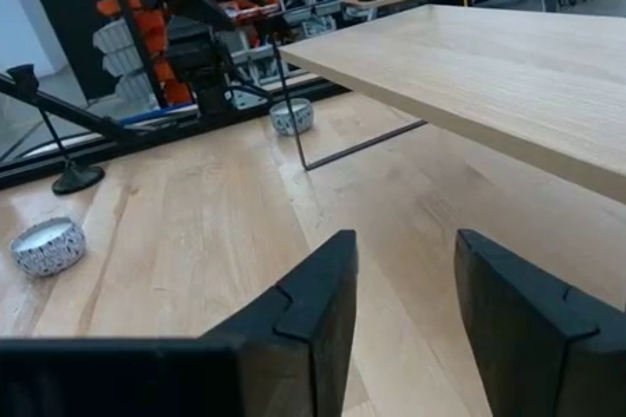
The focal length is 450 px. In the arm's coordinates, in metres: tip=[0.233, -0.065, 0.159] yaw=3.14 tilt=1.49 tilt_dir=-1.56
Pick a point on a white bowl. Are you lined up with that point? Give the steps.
White bowl: pixel (47, 248)
Where the gripper would land if lowered vertically: below the picture
Error right in the picture ≈ -0.337 m
Error up in the picture ≈ 0.259 m
Picture right, in the arm's axes = (cos(yaw), sin(yaw)) = (cos(3.14), sin(3.14)) = (-1.000, 0.002)
Picture up, in the arm's axes = (-sin(yaw), cos(yaw)) = (-0.002, -1.000)
Move = error right × picture right + error up × picture up = -0.337 × (-1.000, 0.002) + 0.259 × (-0.002, -1.000) = (0.336, -0.260) m
Goal = tip + move = (0.233, -0.065) + (0.336, -0.260) = (0.569, -0.325) m
Length of the move = √(0.336² + (-0.260)²) = 0.425 m
Lined up (within 0.02 m)? 0.425 ≥ 0.02, so no
